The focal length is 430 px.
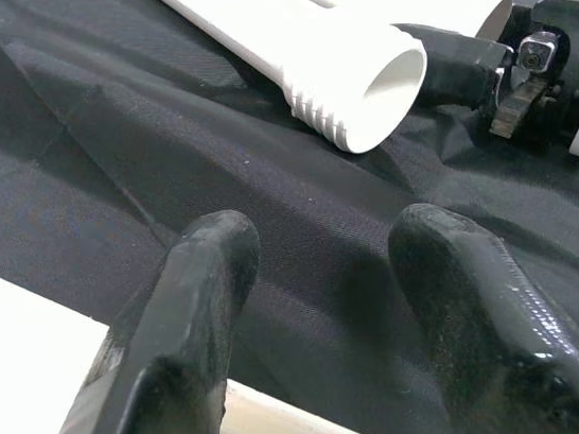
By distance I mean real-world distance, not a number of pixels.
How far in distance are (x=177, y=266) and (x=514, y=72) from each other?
15.1cm

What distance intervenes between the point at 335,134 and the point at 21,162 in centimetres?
10.6

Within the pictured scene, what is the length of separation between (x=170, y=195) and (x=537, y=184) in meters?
0.128

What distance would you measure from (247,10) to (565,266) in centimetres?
14.2

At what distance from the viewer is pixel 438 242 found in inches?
3.11

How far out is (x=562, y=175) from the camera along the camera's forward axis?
0.508ft

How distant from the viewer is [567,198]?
0.148m

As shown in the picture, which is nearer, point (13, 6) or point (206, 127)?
point (206, 127)

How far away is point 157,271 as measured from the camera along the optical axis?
0.232 feet

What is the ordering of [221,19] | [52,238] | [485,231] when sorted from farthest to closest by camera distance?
[221,19] → [52,238] → [485,231]

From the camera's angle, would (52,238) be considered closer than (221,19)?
Yes

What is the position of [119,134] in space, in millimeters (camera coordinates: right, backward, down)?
(-57, -143, -28)

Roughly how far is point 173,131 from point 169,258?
8.0cm

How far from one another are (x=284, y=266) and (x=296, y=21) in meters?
0.088

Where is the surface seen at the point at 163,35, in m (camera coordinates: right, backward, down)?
(-0.055, -0.185, -0.079)

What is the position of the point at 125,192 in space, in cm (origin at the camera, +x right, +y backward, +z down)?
(-5.2, -13.6, -0.8)

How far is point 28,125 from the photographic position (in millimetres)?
150

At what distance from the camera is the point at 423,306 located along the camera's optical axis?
88 mm

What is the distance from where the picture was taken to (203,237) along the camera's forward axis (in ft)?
0.262

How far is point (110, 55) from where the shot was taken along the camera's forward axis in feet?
0.566

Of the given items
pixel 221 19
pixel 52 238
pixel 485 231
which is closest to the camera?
pixel 485 231

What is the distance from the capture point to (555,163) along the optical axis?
15.9cm
